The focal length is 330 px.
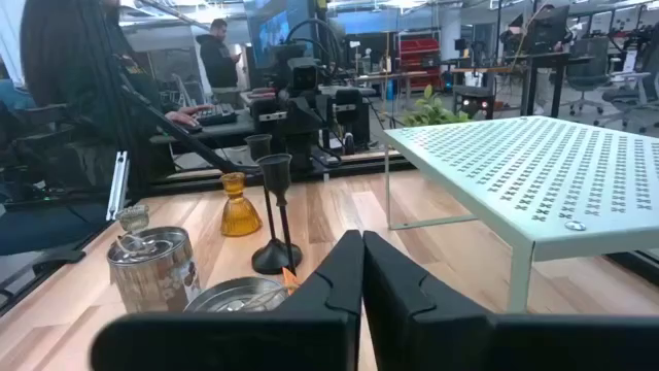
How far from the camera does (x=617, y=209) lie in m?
0.191

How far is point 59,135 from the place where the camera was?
718 mm

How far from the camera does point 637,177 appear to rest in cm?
23.6

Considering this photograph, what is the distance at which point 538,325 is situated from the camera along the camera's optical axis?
3.4cm

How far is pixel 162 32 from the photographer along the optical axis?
314.9cm

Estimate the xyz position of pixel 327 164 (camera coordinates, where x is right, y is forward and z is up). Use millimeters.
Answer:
(-5, 767, 54)

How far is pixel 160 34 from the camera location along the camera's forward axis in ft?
10.350

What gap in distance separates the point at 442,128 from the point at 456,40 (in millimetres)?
3394

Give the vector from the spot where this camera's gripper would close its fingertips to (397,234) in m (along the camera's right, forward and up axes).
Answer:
(0.088, 0.379, -0.049)

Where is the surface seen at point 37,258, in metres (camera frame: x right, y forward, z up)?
(-0.436, 0.494, -0.105)

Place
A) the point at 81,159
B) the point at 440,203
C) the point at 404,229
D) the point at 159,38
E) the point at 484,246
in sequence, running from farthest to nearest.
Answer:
1. the point at 159,38
2. the point at 81,159
3. the point at 440,203
4. the point at 404,229
5. the point at 484,246

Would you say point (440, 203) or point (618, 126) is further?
point (618, 126)

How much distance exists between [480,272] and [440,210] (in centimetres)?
17.5

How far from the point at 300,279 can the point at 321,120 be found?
292 millimetres

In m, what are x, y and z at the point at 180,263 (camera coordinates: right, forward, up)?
(-0.147, 0.328, -0.074)

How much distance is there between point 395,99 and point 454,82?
643mm

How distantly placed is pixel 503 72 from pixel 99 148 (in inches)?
140.76

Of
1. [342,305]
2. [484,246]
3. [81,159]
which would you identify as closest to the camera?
[342,305]

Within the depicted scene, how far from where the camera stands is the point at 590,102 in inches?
130.27

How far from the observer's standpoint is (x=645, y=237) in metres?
0.170

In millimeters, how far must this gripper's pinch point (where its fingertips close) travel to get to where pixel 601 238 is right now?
140

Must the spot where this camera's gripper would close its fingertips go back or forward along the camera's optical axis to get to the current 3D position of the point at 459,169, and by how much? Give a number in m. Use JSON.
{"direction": "forward", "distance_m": 0.172}

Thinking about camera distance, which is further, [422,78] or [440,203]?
[422,78]

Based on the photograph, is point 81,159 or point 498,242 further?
point 81,159

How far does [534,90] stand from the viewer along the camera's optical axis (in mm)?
3298

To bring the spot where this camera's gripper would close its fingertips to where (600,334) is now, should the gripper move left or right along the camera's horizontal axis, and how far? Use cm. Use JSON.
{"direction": "right", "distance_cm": 1.8}

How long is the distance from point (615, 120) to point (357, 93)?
3.767 meters
